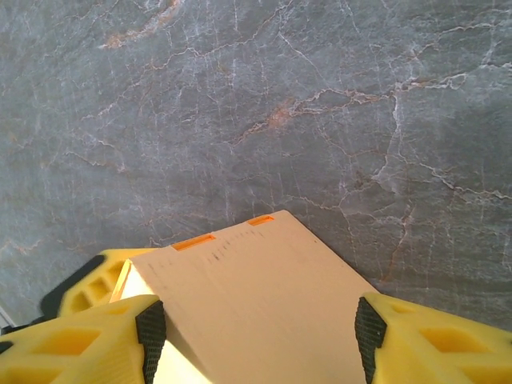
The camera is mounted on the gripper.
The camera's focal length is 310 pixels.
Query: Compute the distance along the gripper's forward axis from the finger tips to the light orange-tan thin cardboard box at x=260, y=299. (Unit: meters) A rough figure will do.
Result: Along where the gripper points, the separation between its tips and the light orange-tan thin cardboard box is 0.02 m.
